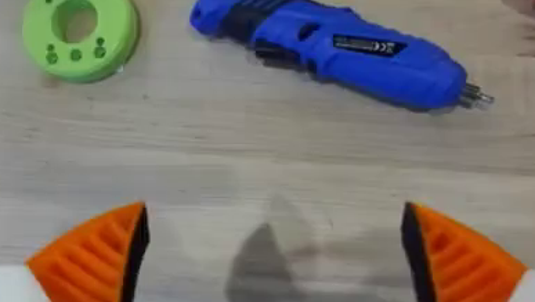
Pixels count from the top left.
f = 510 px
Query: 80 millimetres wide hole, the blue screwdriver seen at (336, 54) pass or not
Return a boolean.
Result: true
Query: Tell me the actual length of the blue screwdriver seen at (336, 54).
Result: 219 millimetres
